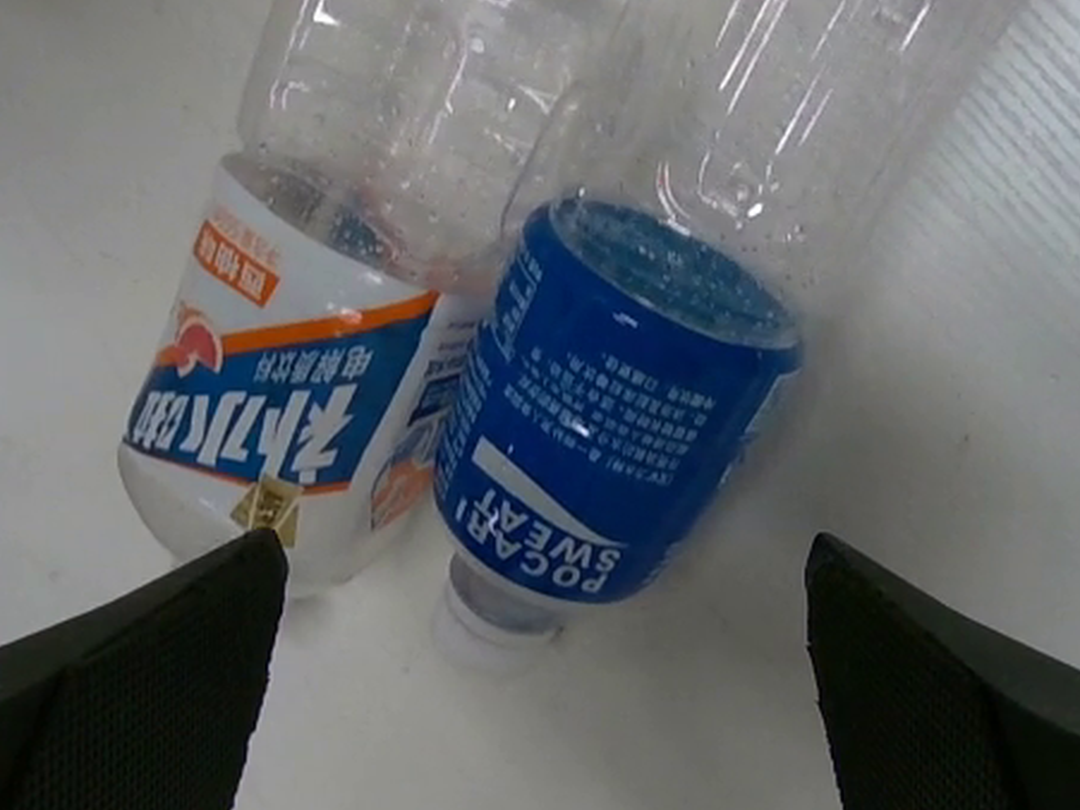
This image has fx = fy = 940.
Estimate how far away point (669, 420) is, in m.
0.18
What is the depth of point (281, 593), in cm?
14.8
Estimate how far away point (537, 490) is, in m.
0.19
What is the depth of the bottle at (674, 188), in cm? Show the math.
Physical span ≈ 7.5 cm
Edges: (557, 115), (831, 286)
Span in pixels = √((831 - 557)² + (286 - 115)²) = 323 px
Depth = focal length · physical span / span in pixels = 940 · 7.5 / 323 = 21.8 cm
